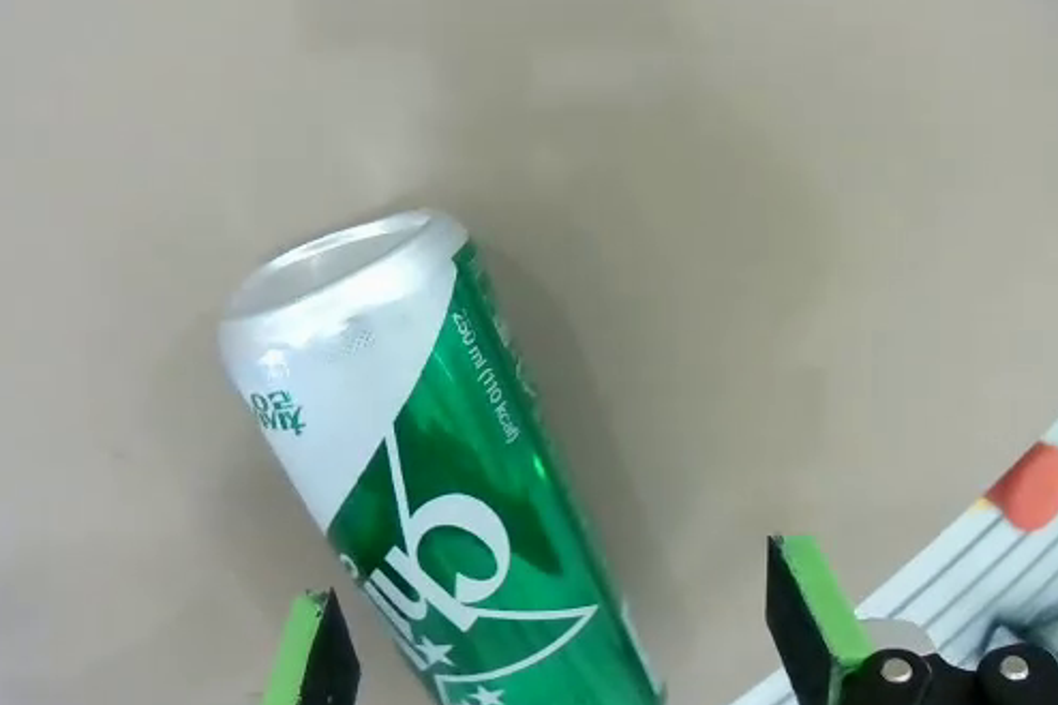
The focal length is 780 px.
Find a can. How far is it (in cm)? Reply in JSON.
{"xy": [455, 511], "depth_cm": 13.4}
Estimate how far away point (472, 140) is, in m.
0.165
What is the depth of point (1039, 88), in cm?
18.1
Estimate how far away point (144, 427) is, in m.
0.172
